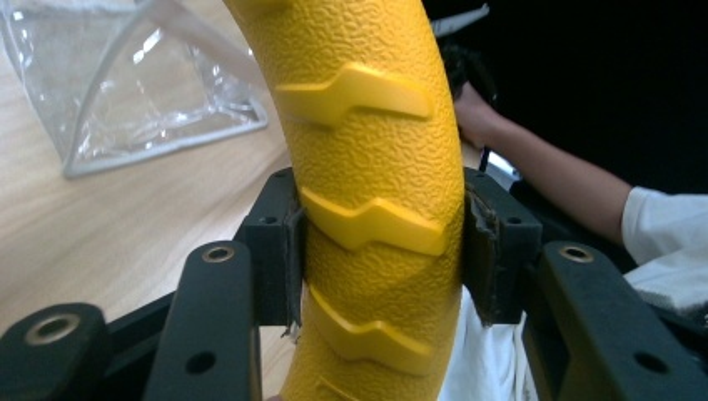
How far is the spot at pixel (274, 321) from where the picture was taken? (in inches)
I'd say 3.3 inches.
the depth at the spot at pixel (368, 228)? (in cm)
I'd say 8.2 centimetres.
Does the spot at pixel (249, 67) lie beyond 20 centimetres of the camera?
Yes.
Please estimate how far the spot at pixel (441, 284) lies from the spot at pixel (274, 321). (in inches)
Roughly 1.6 inches.
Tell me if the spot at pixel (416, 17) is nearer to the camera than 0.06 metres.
No.
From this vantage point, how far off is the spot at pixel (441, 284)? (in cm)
It's 8.8 centimetres away.
